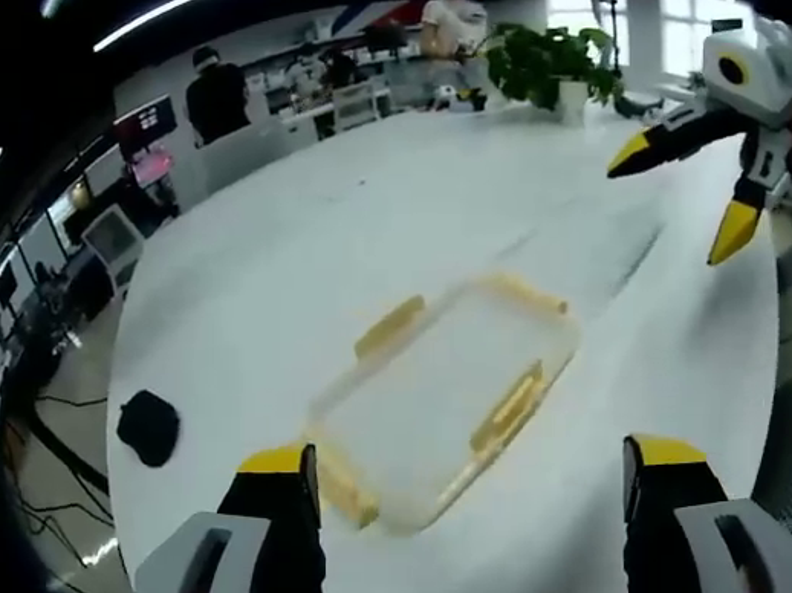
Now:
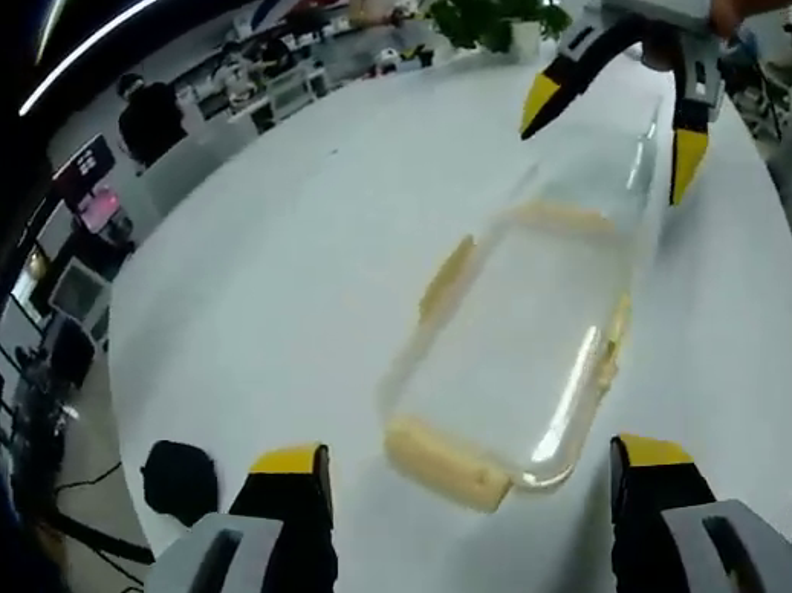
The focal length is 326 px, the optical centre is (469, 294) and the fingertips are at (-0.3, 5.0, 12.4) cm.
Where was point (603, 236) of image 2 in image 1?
[553, 319]
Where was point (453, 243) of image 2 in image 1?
[401, 300]
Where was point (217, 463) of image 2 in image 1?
[182, 422]
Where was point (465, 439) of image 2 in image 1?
[356, 462]
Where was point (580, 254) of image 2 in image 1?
[522, 332]
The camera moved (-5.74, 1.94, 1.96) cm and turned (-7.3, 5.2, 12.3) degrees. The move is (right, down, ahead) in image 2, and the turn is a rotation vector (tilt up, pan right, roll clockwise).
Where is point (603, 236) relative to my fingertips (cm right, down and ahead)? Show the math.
Match in image 1: (553, 319)
Lens distortion: too large to triangulate
Depth by eye: about 22.1 cm
Right of the camera: about 9.7 cm
Down from the camera: about -4.2 cm
From the fingertips = (right, down, depth) - fingertips = (9.7, -4.2, 22.1) - (-0.3, 5.0, 12.4) = (10.0, -9.2, 9.7) cm
Between the fingers? no
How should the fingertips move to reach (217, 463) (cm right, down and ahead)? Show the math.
Match in image 1: (182, 422)
Lens distortion: too large to triangulate
Depth by eye: about 15.0 cm
Right of the camera: about -17.5 cm
Down from the camera: about 11.8 cm
From the fingertips = (right, down, depth) - fingertips = (-17.5, 11.8, 15.0) - (-0.3, 5.0, 12.4) = (-17.2, 6.8, 2.6) cm
Between the fingers? no
